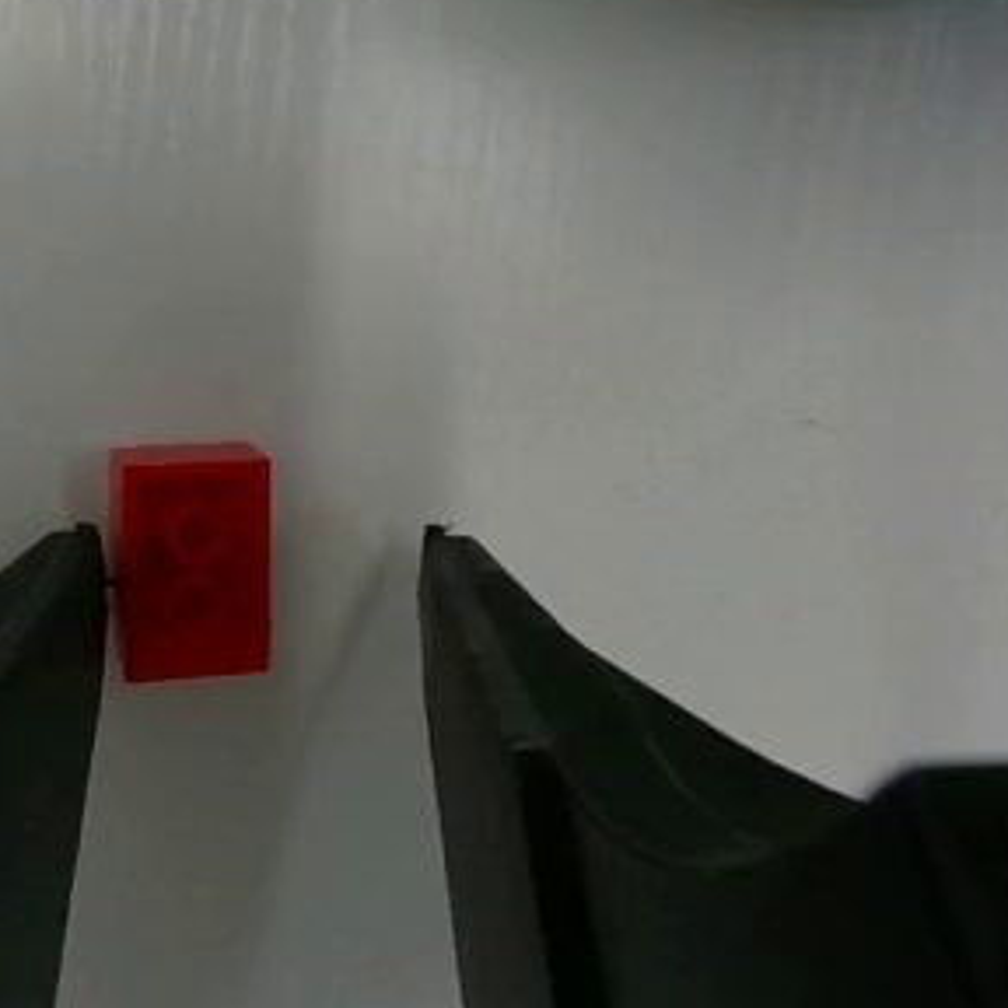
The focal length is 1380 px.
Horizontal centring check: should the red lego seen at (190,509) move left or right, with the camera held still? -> right
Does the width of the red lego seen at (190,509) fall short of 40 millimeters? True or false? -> true
